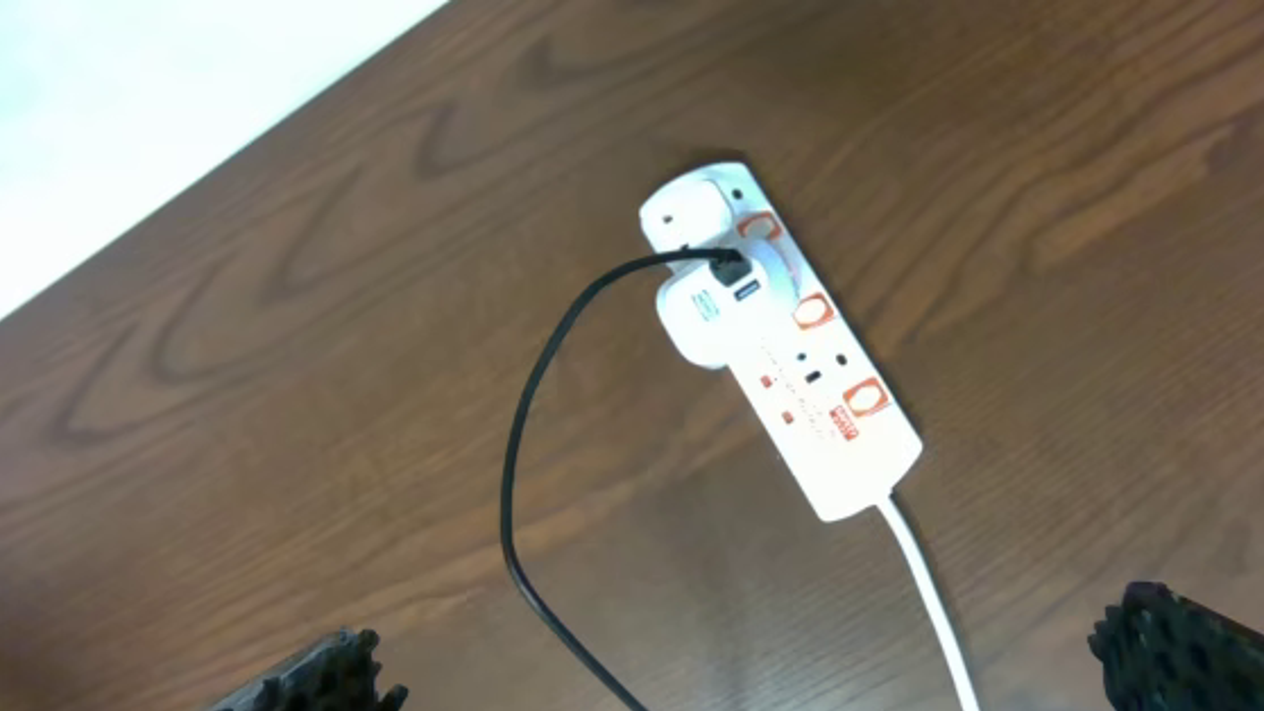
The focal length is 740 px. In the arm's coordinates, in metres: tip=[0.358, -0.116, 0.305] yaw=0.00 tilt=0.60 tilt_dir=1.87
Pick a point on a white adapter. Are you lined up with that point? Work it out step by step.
White adapter: pixel (757, 324)
Where the gripper would land if lowered vertically: (831, 548)
Offset right in the image ≈ -0.032 m
Offset up in the image ≈ 0.113 m
Image right, in the arm's axes = (cos(yaw), sin(yaw)) = (cos(0.00), sin(0.00)) = (1.000, 0.000)
Image up, in the arm's axes = (-sin(yaw), cos(yaw)) = (0.000, 1.000)
Move = offset right × image right + offset up × image up = -0.032 × (1.000, 0.000) + 0.113 × (0.000, 1.000) = (-0.032, 0.113) m
Goal = tip + move = (0.358, -0.116) + (-0.032, 0.113) = (0.326, -0.003) m
Length of the move = √((-0.032)² + 0.113²) = 0.117 m
Lined up (within 0.02 m)? 0.117 ≥ 0.02, so no
